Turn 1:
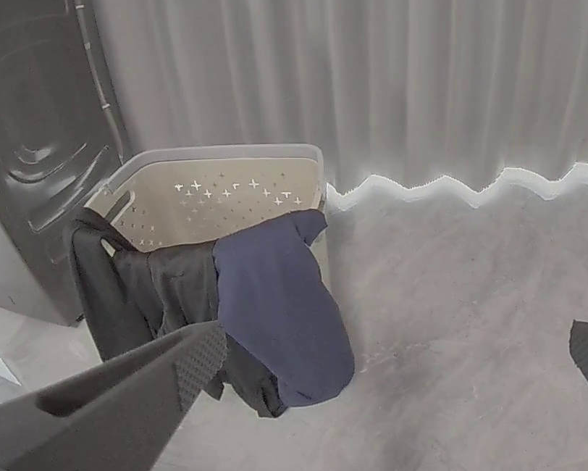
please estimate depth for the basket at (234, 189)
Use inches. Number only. 28.8
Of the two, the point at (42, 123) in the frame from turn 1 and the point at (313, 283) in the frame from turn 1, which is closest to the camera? point at (313, 283) in the frame from turn 1
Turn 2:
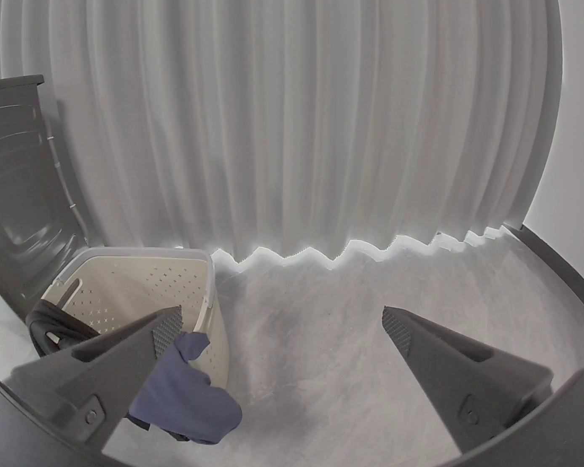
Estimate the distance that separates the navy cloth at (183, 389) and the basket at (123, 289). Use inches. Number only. 16.0
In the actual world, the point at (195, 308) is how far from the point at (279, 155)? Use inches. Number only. 20.9
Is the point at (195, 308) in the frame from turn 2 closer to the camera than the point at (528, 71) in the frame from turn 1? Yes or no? yes
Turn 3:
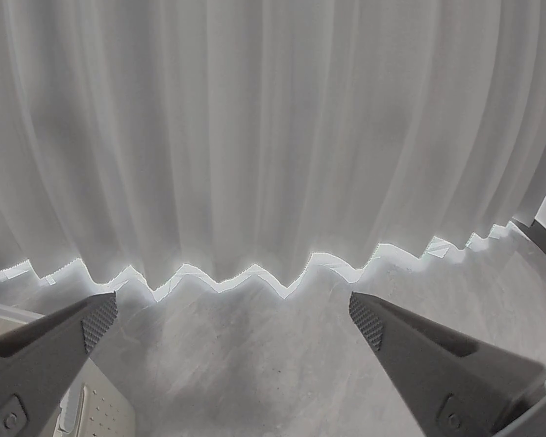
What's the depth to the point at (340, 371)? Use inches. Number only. 23.6
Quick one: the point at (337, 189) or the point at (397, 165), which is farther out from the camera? point at (337, 189)
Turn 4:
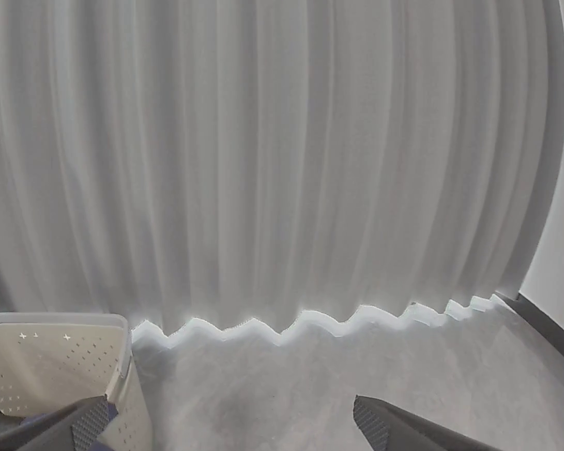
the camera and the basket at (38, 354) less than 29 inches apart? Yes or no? yes
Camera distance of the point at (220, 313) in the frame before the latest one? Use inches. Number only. 27.5
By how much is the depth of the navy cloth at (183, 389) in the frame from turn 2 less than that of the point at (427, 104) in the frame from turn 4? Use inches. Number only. 20.5
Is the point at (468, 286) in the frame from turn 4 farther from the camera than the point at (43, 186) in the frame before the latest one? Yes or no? yes
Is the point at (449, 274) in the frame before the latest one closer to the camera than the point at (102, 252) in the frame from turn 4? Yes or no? no
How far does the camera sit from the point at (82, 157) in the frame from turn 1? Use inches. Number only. 33.4
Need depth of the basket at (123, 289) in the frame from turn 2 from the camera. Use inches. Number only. 20.2
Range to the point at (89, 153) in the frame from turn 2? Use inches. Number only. 23.4
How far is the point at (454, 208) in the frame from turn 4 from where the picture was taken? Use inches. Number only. 35.8
